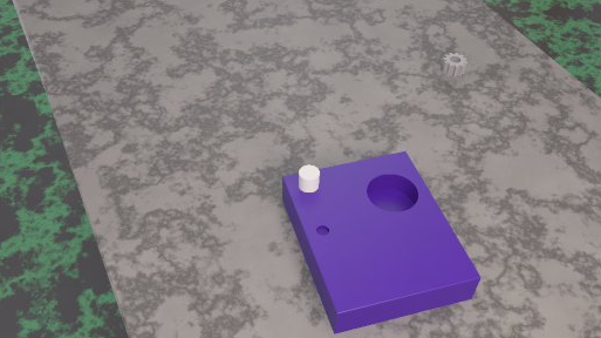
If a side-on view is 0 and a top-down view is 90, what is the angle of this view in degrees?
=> 45
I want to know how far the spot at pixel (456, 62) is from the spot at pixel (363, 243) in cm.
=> 32
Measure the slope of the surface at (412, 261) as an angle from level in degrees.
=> 0
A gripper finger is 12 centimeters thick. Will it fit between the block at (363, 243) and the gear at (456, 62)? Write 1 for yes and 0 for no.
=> 1
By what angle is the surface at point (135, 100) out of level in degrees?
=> 0
